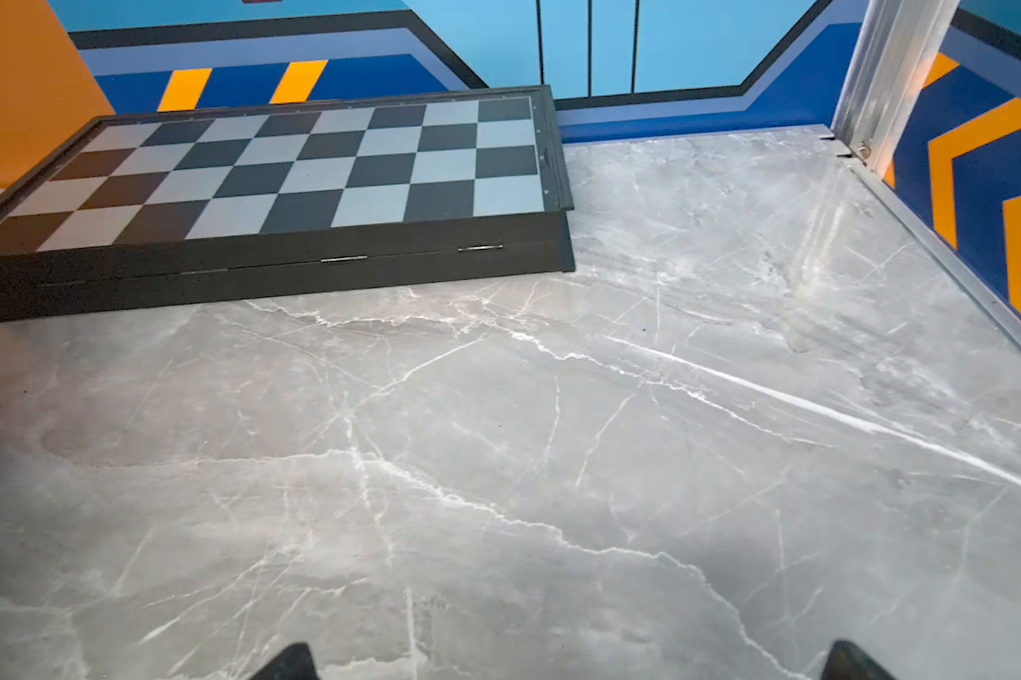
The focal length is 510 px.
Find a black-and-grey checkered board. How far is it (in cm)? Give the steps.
Location: (229, 176)
Edges: (31, 191), (536, 151)
Size in pixels = √((536 - 31)² + (191 - 151)²) = 507 px
Real size ≈ 28.8 cm
Depth = focal length × real size / size in pixels = 510 × 28.8 / 507 = 29.0 cm
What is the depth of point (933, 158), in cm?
38.4
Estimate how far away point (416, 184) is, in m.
0.28
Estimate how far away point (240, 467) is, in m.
0.21
